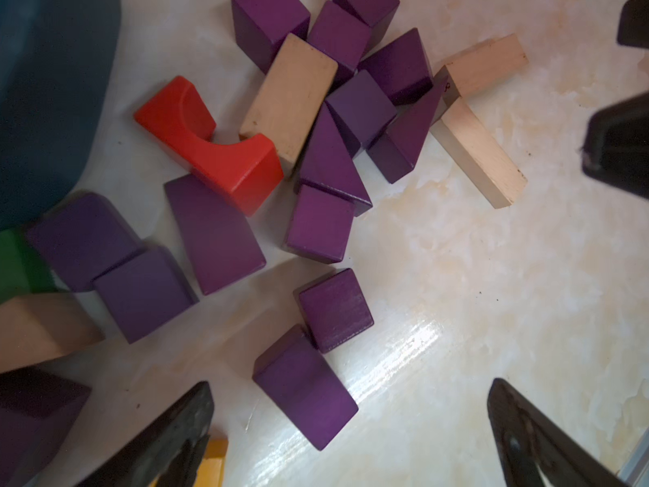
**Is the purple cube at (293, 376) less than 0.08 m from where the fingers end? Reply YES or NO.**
YES

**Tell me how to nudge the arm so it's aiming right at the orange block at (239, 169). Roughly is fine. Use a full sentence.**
Getting the TCP in line with the orange block at (239, 169) takes 0.04 m left and 0.06 m up.

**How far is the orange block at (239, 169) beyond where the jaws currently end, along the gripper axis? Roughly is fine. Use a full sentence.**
The approach depth from the fingertips to the orange block at (239, 169) is about 0.05 m.

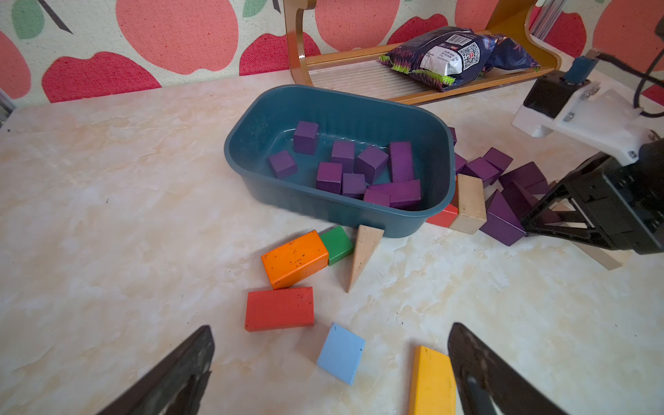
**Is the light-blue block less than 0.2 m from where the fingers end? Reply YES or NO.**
YES

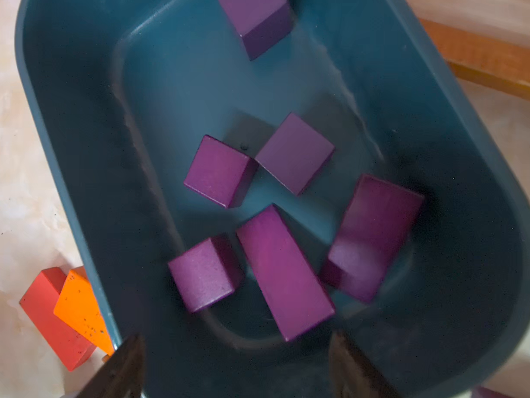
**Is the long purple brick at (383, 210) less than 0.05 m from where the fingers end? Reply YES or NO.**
NO

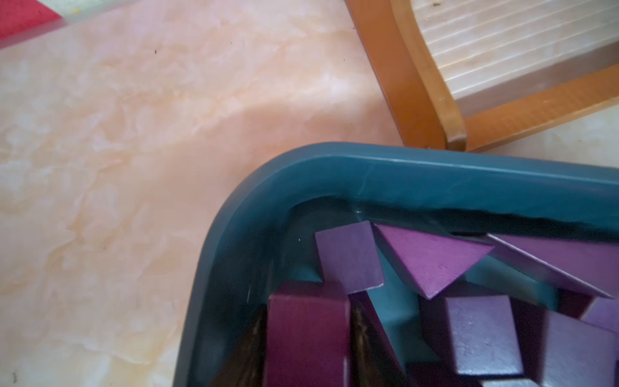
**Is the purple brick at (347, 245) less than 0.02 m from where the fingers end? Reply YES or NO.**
NO

